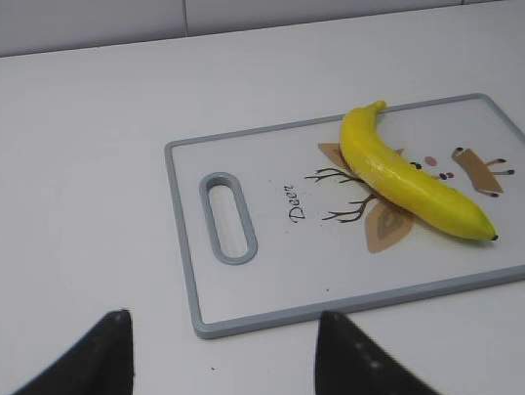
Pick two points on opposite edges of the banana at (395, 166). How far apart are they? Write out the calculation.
Physical size ~ 16.0 cm
Endpoints: (348, 114), (459, 237)
Size in the image = sqrt((459 - 348)**2 + (237 - 114)**2) = 166 px
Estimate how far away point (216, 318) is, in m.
0.382
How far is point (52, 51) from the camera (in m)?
0.652
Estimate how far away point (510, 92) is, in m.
0.552
